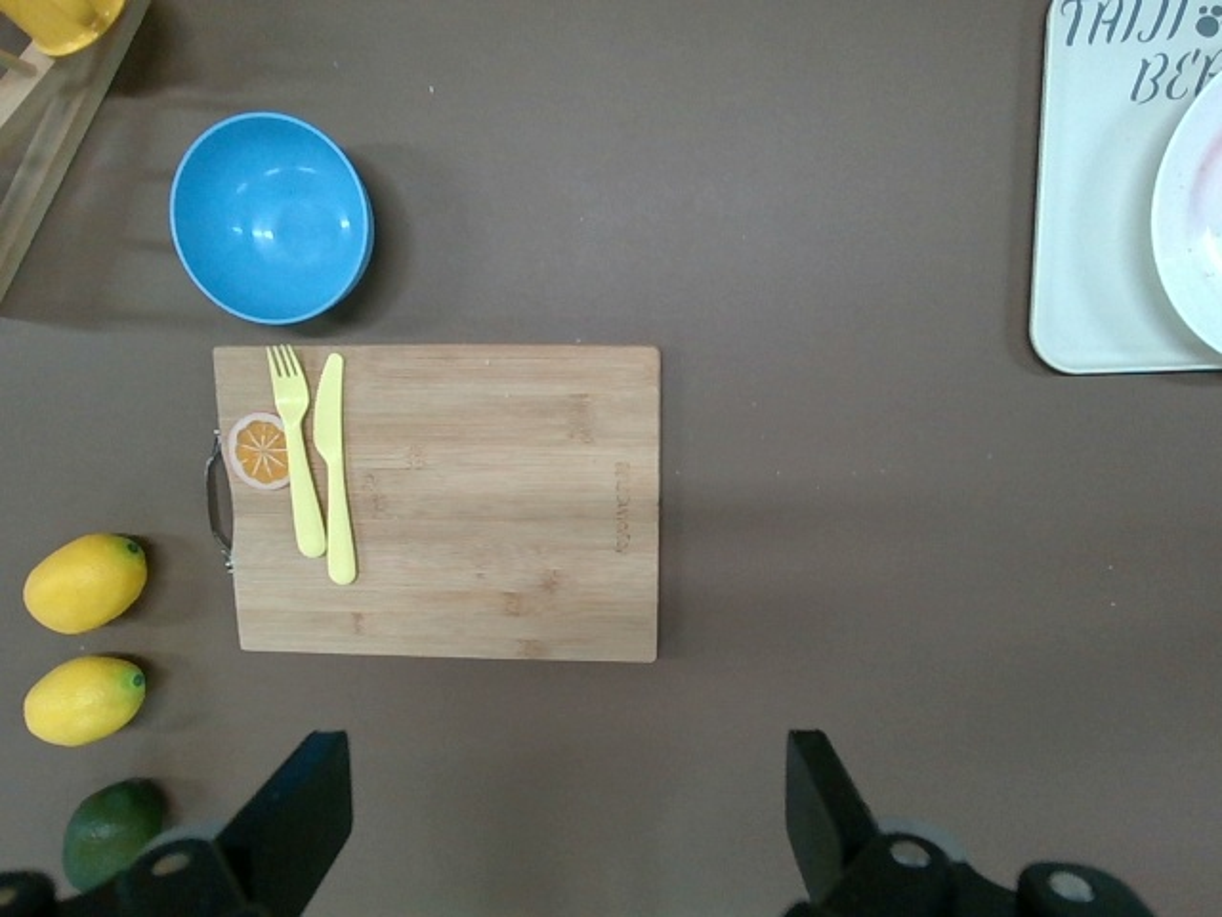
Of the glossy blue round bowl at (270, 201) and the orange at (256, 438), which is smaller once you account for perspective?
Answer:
orange
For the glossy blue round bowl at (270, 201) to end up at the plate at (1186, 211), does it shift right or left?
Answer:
right
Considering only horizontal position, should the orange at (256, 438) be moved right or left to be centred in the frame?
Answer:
right
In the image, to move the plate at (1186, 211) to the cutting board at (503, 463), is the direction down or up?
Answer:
down
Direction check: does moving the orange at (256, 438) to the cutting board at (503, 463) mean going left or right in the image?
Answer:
right
